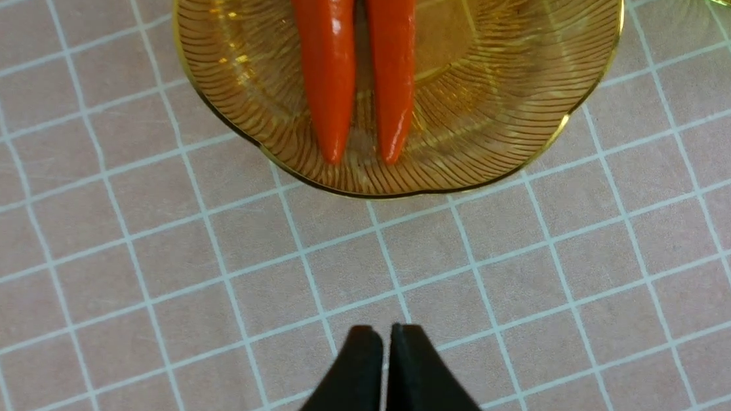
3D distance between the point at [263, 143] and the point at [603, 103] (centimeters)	21
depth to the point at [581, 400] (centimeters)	35
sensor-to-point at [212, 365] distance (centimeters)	35
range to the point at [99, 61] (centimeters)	36
